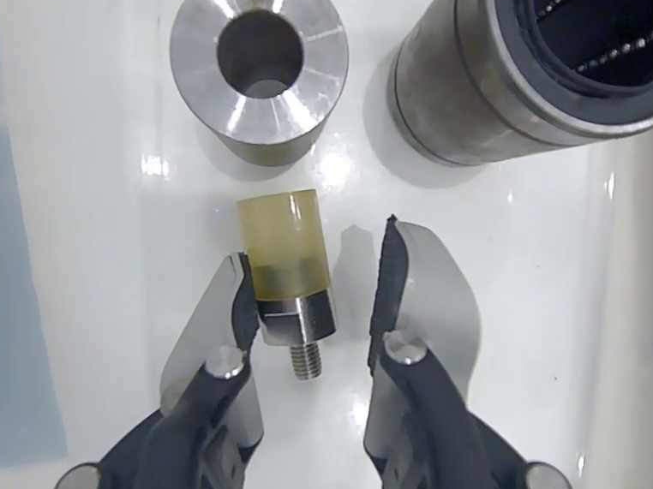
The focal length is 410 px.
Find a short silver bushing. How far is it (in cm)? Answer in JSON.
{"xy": [260, 52], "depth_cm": 9.5}
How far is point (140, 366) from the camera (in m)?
0.140
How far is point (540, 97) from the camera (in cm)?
7.1
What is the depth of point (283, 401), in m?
0.147
